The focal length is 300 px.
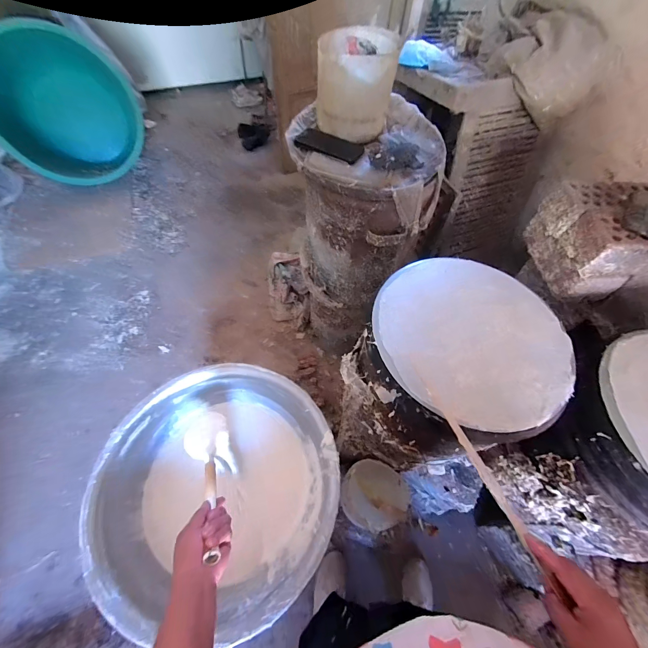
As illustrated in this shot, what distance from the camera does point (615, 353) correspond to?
1.865 ft

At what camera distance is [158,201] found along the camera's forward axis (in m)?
2.042

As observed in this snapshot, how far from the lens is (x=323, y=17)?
185.9 centimetres

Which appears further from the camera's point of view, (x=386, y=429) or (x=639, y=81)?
(x=639, y=81)

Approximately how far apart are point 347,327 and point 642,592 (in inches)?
40.69

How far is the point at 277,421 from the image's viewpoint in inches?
32.16

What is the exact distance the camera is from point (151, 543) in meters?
0.712

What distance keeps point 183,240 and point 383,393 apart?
1.751 meters

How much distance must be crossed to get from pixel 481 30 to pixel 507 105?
0.387 m

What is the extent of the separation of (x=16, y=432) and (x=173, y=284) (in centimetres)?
90.3

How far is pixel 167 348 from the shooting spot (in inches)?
58.87

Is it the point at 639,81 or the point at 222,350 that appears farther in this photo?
the point at 222,350

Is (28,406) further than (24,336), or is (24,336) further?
(24,336)

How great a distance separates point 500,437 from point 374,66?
75.9 cm

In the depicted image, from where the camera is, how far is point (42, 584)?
105.6 centimetres

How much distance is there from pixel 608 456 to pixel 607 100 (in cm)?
104.4

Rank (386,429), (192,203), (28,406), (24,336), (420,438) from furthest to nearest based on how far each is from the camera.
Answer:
(192,203) > (24,336) > (28,406) > (386,429) > (420,438)

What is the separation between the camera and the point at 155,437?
764mm

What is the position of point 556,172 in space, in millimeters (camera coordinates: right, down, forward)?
(831, -541, 1083)

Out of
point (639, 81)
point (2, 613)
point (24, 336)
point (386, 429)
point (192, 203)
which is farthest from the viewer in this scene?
point (192, 203)

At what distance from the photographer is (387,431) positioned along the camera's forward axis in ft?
2.213

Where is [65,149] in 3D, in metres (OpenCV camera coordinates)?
(-1.655, -1.119, 1.940)

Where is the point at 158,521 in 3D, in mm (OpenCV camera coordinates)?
(-402, 479, 734)
